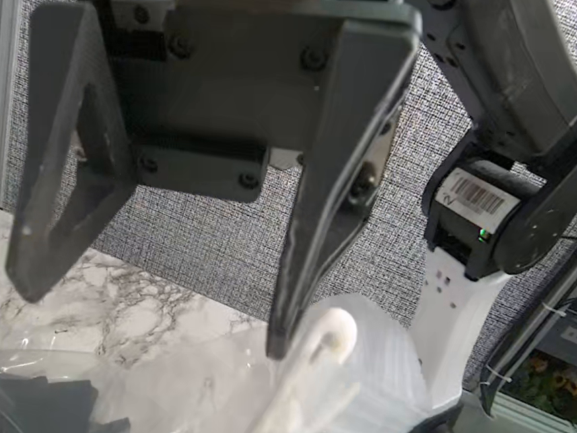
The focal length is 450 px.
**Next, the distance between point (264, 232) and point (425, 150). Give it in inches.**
11.3 inches.

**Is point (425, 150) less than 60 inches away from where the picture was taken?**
Yes.

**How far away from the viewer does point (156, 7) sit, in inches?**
5.4 inches.

